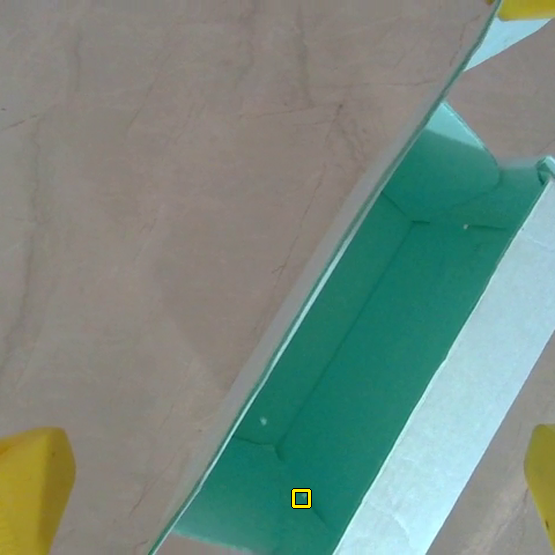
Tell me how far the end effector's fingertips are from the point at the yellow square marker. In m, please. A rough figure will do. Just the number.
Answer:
0.11
